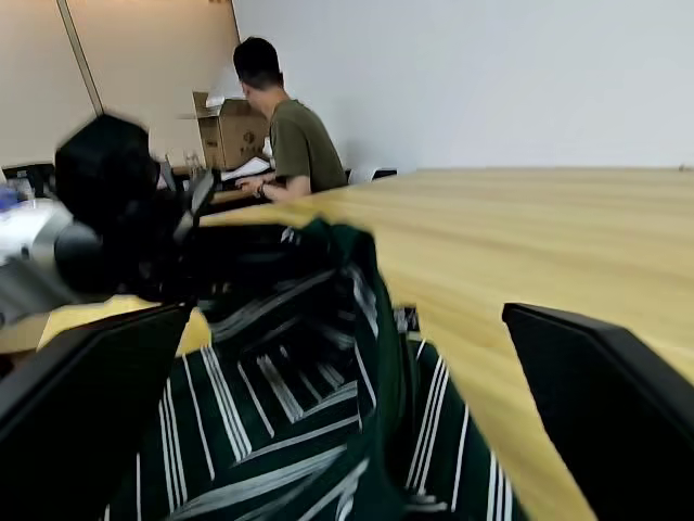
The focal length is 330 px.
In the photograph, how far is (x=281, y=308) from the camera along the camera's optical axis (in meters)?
0.217

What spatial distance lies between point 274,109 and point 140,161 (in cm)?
109.9

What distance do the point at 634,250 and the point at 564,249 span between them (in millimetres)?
60

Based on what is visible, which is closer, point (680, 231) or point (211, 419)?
point (211, 419)

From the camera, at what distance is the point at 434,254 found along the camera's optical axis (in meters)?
0.412

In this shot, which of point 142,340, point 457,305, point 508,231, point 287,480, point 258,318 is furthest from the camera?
point 508,231

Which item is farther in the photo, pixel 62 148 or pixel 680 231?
pixel 680 231

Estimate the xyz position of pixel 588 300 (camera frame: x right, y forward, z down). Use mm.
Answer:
(196, 268, 16)

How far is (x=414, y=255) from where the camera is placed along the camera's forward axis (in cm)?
41.9

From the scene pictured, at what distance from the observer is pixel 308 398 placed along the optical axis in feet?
0.705

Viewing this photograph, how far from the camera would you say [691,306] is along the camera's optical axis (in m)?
0.237

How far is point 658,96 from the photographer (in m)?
0.594

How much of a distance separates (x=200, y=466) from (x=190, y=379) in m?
0.080

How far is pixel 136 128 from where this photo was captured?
0.195m

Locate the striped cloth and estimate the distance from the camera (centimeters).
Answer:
(292, 413), 20.6 centimeters

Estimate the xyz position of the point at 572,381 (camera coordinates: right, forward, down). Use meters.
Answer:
(0.047, 0.068, 0.021)

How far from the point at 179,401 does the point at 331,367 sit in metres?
0.109

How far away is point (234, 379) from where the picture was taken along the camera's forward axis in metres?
0.243
